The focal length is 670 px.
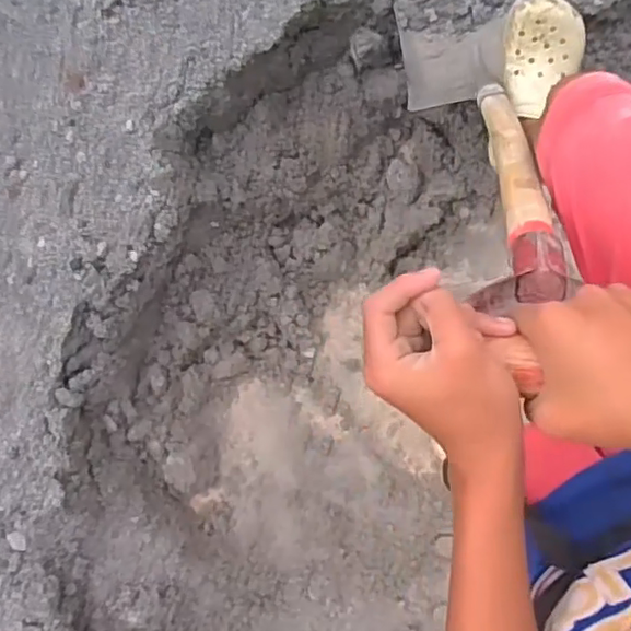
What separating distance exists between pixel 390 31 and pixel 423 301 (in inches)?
38.44

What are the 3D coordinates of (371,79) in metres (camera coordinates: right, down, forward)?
(0.104, -0.443, 1.251)

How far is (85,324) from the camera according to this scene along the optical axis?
1213mm

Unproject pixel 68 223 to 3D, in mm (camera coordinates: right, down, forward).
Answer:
(-456, -170, 1221)

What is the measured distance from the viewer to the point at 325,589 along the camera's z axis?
1299 mm

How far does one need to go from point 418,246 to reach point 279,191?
11.76 inches

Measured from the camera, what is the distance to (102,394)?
1.282 metres

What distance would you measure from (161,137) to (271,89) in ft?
0.763

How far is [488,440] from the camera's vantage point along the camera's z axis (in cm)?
35.1

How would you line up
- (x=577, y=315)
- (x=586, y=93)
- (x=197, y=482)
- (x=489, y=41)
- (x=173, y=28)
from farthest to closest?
(x=197, y=482) → (x=173, y=28) → (x=489, y=41) → (x=586, y=93) → (x=577, y=315)

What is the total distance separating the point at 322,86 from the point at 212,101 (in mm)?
231

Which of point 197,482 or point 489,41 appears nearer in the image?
point 489,41

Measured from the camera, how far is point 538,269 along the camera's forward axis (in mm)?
445

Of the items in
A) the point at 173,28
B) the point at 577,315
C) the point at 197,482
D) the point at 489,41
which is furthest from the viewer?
the point at 197,482

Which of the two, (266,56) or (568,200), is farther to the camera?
(266,56)

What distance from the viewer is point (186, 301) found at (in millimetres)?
1324

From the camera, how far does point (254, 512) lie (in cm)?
134.3

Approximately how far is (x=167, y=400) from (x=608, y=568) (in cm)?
108.4

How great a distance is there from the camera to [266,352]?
1.370 m

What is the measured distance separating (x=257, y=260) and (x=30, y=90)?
0.544 metres

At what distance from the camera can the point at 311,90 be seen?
1.275 meters

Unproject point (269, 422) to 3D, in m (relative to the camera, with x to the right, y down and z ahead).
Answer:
(-0.095, 0.219, 1.371)

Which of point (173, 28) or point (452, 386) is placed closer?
point (452, 386)
